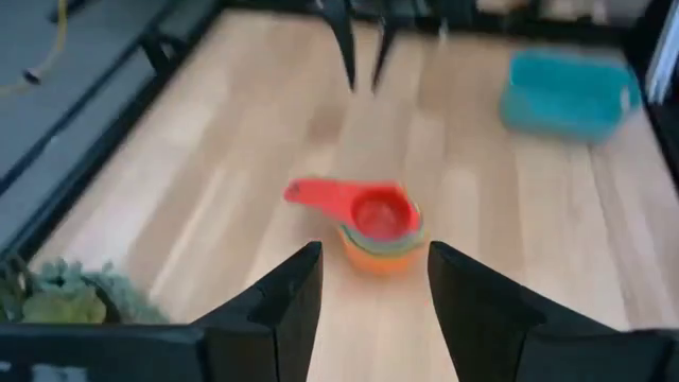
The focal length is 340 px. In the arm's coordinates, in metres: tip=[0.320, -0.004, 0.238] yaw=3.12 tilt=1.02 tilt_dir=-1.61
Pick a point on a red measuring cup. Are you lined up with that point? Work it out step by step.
Red measuring cup: at (371, 206)
Where the gripper would land, going straight down: below the image
Error right in the image ≈ 0.023 m
Error up in the image ≈ 0.154 m
Image right, in the arm's axes = (cos(yaw), sin(yaw)) = (cos(3.12), sin(3.12)) = (-1.000, 0.022)
Image up, in the arm's axes = (-sin(yaw), cos(yaw)) = (-0.022, -1.000)
Move = error right * image right + error up * image up = 0.023 * (-1.000, 0.022) + 0.154 * (-0.022, -1.000) = (-0.026, -0.153) m
New position = tip + move = (0.320, -0.004) + (-0.026, -0.153) = (0.294, -0.157) m
Distance to move = sqrt((-0.026)^2 + (-0.153)^2) = 0.155 m
Lined up (within 0.02 m)? 0.155 >= 0.02, so no
